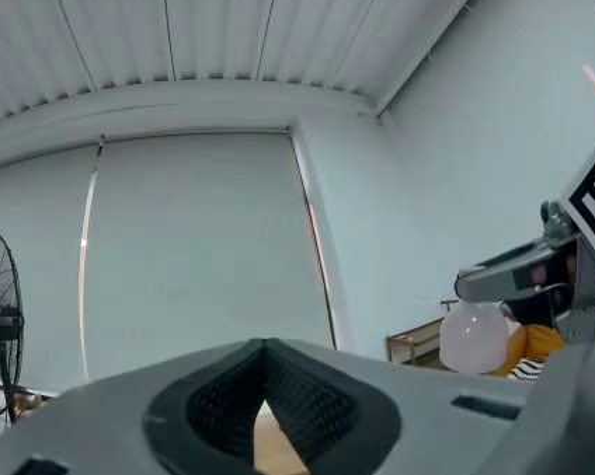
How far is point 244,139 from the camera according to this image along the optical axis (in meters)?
1.84

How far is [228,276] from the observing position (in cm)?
139.4

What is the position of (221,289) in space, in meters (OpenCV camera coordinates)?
(-0.511, 0.358, 1.352)

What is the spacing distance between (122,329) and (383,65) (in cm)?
331.4

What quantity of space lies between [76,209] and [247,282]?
151.8 centimetres

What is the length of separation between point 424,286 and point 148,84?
3011mm

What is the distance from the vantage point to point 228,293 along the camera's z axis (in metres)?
1.36

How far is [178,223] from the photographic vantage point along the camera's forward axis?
139.0 centimetres

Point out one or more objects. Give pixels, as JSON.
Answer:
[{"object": "bottle", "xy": [475, 338]}]

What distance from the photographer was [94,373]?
0.86m

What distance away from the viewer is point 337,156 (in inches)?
72.30

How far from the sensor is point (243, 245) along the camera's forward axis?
4.928 feet

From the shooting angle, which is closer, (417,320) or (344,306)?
(344,306)

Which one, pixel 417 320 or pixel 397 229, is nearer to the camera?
pixel 417 320

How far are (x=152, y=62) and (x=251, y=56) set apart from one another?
870mm

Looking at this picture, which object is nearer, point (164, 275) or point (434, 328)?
point (164, 275)

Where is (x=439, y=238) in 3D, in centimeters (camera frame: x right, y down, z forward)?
(133.0, 1.5, 185.9)

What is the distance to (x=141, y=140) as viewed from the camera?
4.875 ft
